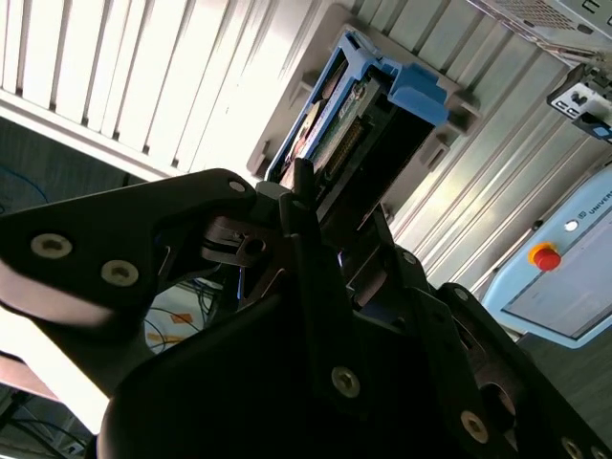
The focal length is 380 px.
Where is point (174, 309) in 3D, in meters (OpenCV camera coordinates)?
(-0.536, 0.337, 1.548)

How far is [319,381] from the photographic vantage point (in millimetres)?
66

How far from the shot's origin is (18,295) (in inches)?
2.55

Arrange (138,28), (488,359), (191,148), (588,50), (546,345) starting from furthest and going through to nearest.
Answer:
(546,345)
(191,148)
(138,28)
(588,50)
(488,359)

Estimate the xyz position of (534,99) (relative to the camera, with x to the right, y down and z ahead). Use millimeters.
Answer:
(267, -148, 436)

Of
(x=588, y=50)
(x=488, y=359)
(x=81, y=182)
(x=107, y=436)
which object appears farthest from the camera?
(x=81, y=182)

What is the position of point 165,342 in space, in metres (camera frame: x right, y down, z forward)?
(-0.610, 0.506, 1.650)

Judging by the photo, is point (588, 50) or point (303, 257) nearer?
point (303, 257)

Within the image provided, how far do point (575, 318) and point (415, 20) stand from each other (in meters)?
0.50

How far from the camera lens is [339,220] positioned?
0.470 feet

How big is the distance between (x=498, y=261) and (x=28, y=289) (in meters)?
0.60

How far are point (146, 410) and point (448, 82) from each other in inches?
17.82

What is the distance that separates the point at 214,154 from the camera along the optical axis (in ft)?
1.60

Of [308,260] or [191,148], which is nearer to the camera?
[308,260]

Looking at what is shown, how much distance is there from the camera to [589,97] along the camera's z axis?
30.8 cm

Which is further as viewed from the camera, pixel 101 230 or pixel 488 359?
pixel 488 359

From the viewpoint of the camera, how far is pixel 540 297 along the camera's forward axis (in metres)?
0.55

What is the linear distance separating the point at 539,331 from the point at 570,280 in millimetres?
103

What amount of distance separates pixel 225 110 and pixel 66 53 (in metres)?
0.19

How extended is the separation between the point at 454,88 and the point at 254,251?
39.8 centimetres

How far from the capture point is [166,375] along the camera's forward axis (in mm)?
61

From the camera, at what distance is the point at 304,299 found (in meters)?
0.08

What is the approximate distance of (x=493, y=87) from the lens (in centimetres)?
43.1
